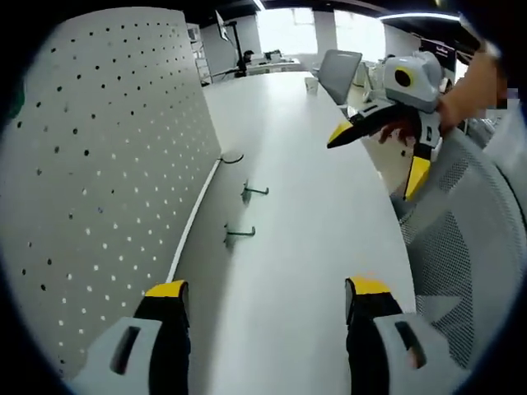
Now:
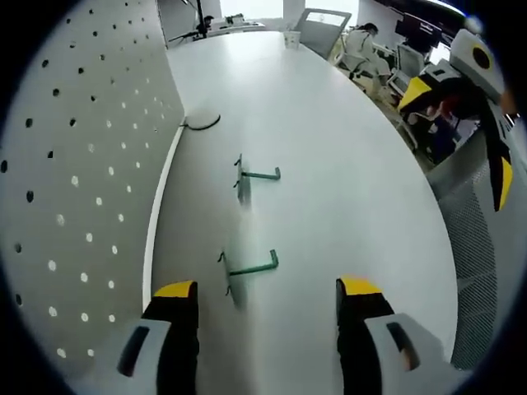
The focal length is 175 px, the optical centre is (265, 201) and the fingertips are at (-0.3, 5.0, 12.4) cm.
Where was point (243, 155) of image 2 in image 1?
[249, 179]
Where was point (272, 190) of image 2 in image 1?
[261, 199]
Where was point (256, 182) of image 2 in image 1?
[254, 194]
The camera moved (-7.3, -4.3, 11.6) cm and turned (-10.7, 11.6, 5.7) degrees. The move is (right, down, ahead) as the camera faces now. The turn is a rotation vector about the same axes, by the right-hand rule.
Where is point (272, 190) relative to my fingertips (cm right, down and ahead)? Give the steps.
Same point in image 1: (261, 199)
Lens distortion: small
Corrected for the turn = (261, 199) rotated by (10.7, -11.6, -5.7) degrees = (223, 168)
Parallax in x = 223 − 272 = -49 px
Pixels from centre = 223 − 265 = -42 px
Depth = (focal length × move right − pixels from centre × move ahead) ÷ parallax = (175 × (-7.3) − (-42) × 11.6) ÷ (-49) = (-1277.5 − (-487.2)) ÷ (-49) = -790.3 ÷ (-49) = 16.1 cm
Right of the camera = (x − centre x) × depth ÷ focal length = (272 − 265) × 16.1 ÷ 175 = 0.6 cm
Down from the camera = (y − centre y) × depth ÷ focal length = (190 − 201) × 16.1 ÷ 175 = -1.0 cm
Offset = (right, down, depth) − fingertips = (0.6, -1.0, 16.1) − (-0.3, 5.0, 12.4) = (0.9, -6.0, 3.7) cm
Is that point where the fingertips would close? no
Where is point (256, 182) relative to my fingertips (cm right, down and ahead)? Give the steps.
Same point in image 1: (254, 194)
Lens distortion: small
Corrected for the turn = (254, 194) rotated by (10.7, -11.6, -5.7) degrees = (214, 163)
Parallax in x = 214 − 256 = -42 px
Pixels from centre = 214 − 265 = -51 px
Depth = (focal length × move right − pixels from centre × move ahead) ÷ parallax = (175 × (-7.3) − (-51) × 11.6) ÷ (-42) = (-1277.5 − (-591.6)) ÷ (-42) = -685.9 ÷ (-42) = 16.3 cm
Right of the camera = (x − centre x) × depth ÷ focal length = (256 − 265) × 16.3 ÷ 175 = -0.8 cm
Down from the camera = (y − centre y) × depth ÷ focal length = (182 − 201) × 16.3 ÷ 175 = -1.8 cm
Offset = (right, down, depth) − fingertips = (-0.8, -1.8, 16.3) − (-0.3, 5.0, 12.4) = (-0.5, -6.8, 3.9) cm
Is that point where the fingertips would close? no
